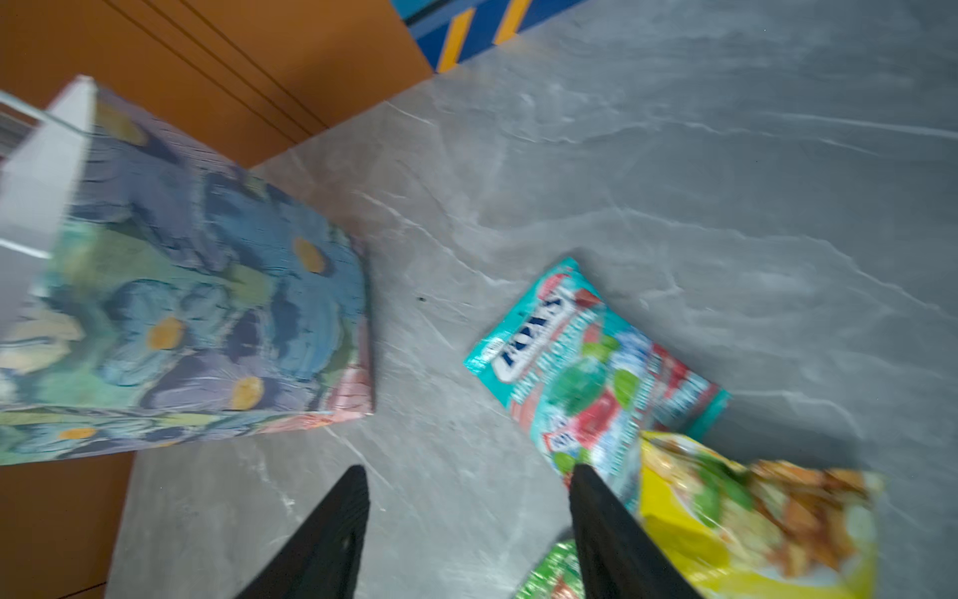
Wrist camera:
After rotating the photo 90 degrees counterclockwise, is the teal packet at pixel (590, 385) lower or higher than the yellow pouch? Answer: Lower.
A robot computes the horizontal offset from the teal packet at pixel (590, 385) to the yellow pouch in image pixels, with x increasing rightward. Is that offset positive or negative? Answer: Positive.
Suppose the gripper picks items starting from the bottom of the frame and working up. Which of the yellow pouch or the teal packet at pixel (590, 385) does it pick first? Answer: The yellow pouch.
